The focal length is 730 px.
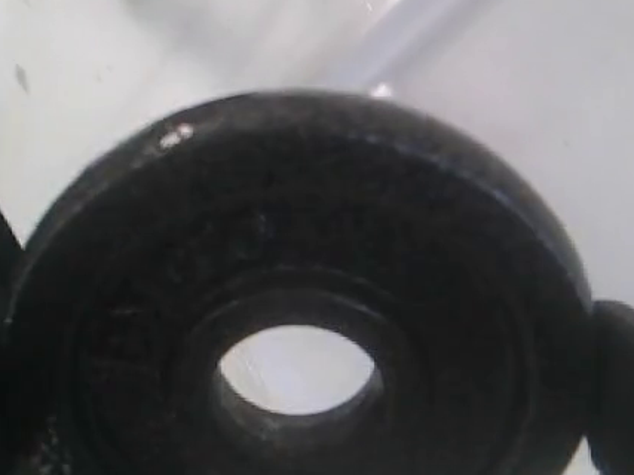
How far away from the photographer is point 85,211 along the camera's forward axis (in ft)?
0.304

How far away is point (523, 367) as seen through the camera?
0.103 metres

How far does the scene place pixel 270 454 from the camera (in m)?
0.107

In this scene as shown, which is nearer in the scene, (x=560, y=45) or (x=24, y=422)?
(x=24, y=422)

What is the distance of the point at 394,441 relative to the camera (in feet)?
0.350

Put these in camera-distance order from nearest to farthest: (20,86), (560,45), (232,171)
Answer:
(232,171) → (560,45) → (20,86)

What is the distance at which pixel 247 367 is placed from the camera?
34.7 cm

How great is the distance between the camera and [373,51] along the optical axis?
1.043 feet

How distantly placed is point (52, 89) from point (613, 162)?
299 millimetres

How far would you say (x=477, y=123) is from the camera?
0.298 m

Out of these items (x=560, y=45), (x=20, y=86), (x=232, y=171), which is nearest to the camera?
(x=232, y=171)

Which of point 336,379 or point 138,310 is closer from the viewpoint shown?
point 138,310

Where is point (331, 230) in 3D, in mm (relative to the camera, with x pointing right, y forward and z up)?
(2, 96, 1)

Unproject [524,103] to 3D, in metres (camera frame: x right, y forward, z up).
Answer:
(0.081, 0.290, 0.052)

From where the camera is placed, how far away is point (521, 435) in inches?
4.17

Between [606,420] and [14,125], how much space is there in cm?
40.1

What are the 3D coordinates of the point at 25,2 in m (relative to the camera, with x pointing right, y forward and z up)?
(-0.171, 0.421, 0.138)

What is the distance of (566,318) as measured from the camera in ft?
0.330

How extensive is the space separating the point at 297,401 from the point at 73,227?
252 millimetres

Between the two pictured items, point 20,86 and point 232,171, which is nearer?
point 232,171

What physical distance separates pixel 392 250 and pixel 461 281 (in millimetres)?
10

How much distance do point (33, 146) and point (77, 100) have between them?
43 millimetres

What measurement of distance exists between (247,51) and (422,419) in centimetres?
27.4
